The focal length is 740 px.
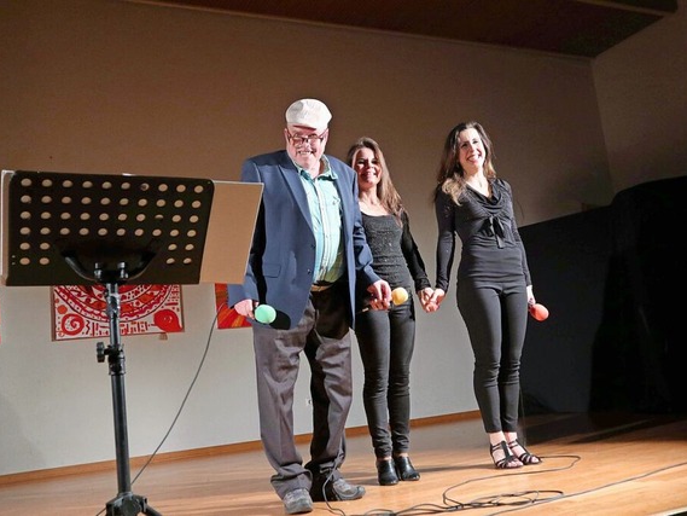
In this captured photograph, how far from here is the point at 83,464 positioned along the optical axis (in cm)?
471

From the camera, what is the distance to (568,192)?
264 inches

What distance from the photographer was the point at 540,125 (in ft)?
22.1

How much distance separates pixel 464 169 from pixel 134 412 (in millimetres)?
2965

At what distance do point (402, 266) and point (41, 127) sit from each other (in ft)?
10.5

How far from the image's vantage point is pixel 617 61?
22.5ft

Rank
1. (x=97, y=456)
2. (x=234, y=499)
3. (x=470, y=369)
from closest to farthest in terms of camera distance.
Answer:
(x=234, y=499), (x=97, y=456), (x=470, y=369)

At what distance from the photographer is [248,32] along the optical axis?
18.8ft

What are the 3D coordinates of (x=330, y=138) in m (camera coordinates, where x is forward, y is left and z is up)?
(5.90, 0.11, 0.96)

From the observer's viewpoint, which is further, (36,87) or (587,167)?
(587,167)

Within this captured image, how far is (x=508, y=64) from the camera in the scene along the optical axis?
672 centimetres

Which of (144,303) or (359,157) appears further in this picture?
(144,303)

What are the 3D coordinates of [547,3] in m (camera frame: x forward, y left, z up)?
(5.96, -1.65, 2.06)

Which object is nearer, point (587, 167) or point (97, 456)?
point (97, 456)

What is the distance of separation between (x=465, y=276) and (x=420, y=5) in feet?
11.7

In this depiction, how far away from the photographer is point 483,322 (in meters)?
2.86

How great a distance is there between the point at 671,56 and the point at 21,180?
6.00 metres

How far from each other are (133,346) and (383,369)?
2.73 meters

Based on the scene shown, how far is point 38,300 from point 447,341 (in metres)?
3.07

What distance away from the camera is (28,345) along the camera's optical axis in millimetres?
4739

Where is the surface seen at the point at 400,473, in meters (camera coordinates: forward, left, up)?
(2.81, -0.22, -0.82)

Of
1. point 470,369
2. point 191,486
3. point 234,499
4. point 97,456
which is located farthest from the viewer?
point 470,369

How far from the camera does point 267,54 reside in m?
5.76
